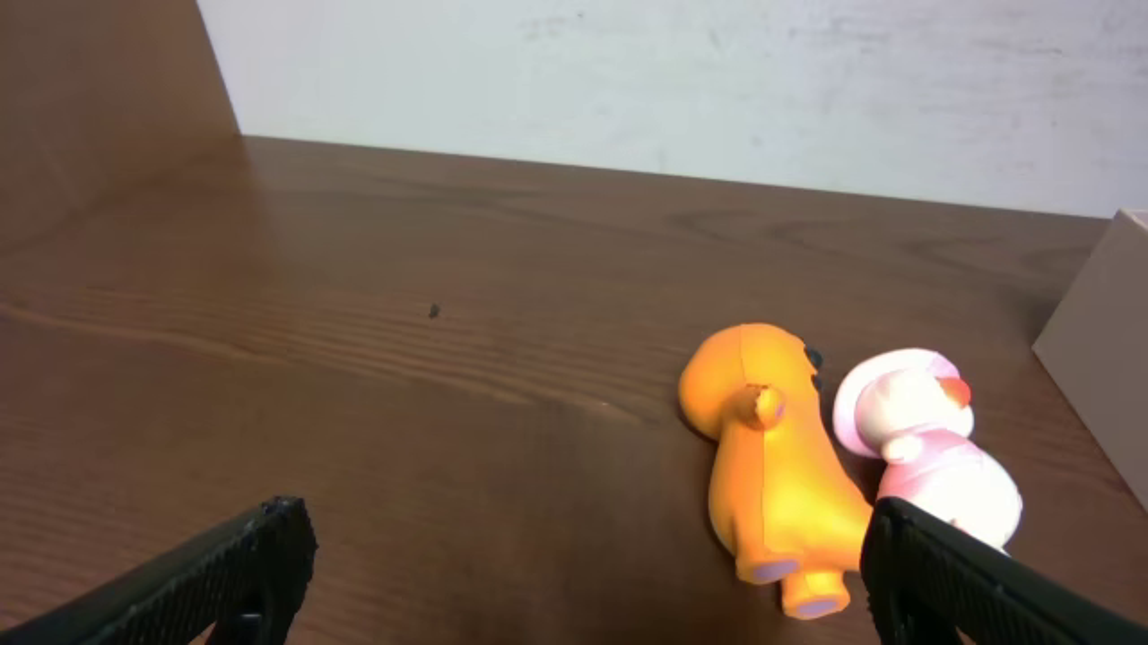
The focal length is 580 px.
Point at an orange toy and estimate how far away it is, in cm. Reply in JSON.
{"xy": [791, 511], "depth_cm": 22.3}
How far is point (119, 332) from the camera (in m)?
0.382
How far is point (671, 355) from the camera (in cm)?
37.3
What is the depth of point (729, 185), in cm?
58.5
